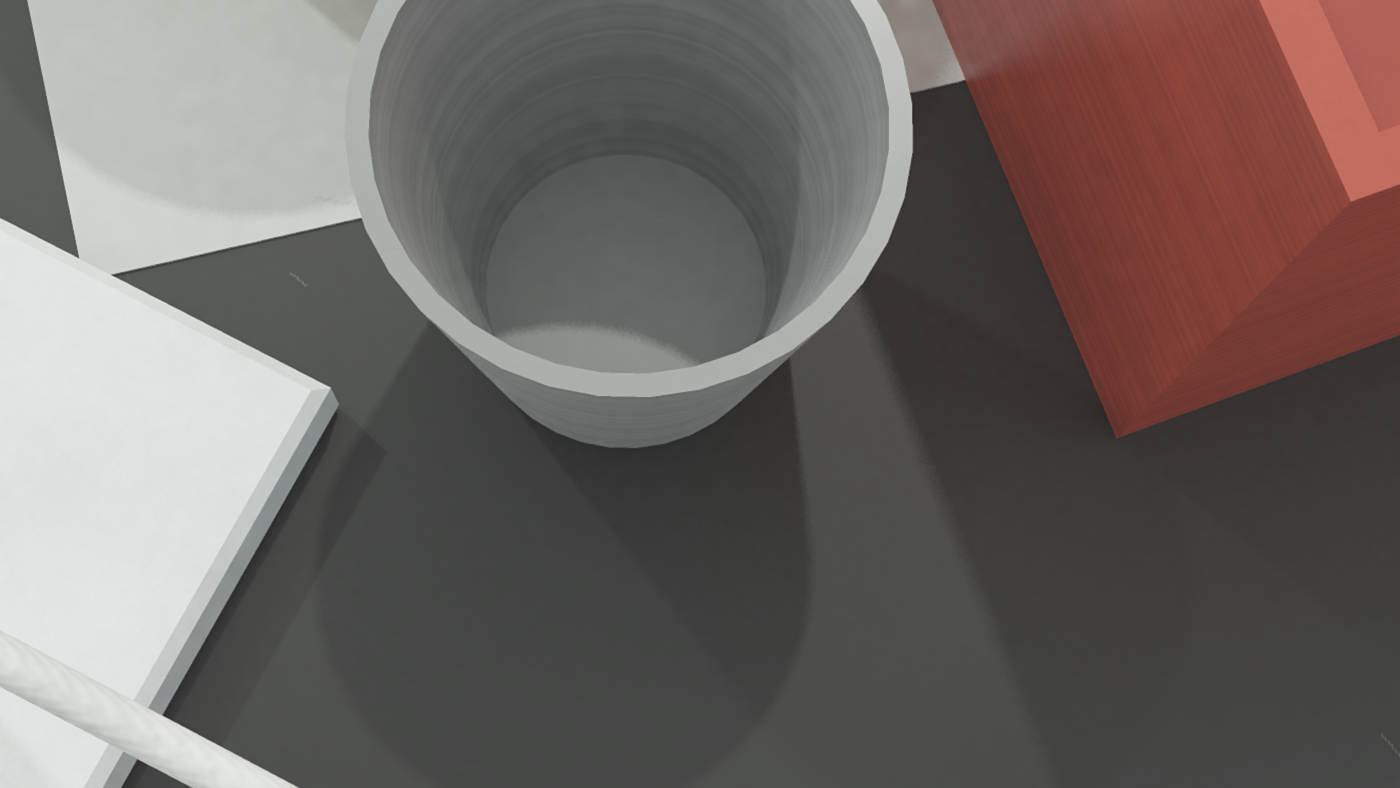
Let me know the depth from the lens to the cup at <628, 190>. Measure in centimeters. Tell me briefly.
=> Roughly 37.1 cm.
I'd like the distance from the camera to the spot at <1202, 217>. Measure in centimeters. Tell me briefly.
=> About 29.7 cm from the camera.
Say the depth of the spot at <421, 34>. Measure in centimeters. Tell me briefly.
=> The spot at <421, 34> sits about 30.5 cm away.
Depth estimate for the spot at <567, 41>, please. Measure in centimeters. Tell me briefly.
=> It's roughly 33.6 cm from the lens.
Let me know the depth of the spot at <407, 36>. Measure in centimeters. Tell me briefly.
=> The camera is 30.2 cm from the spot at <407, 36>.
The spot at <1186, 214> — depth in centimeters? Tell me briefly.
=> Maybe 30.3 cm.
